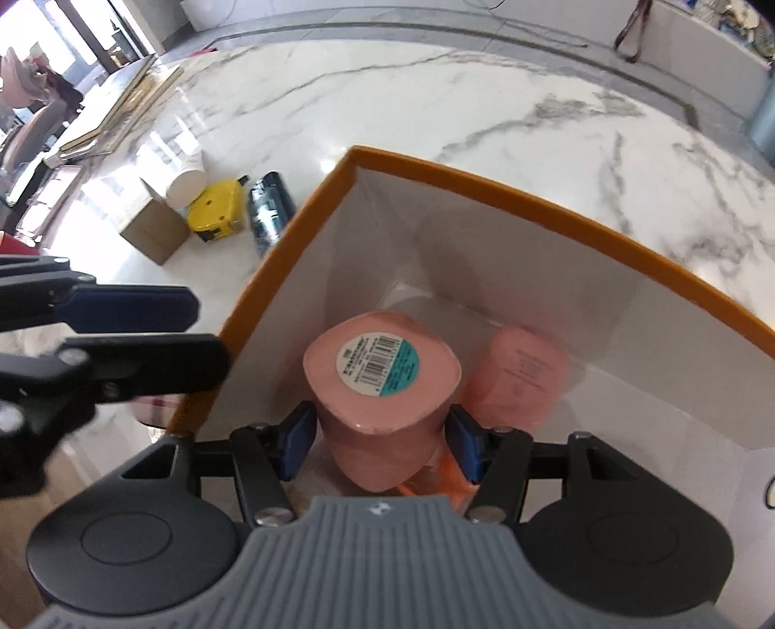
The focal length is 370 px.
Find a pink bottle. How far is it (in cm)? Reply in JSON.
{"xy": [382, 382], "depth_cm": 12.4}
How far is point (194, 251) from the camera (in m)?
0.281
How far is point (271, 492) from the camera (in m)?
0.064
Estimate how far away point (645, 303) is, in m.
0.111
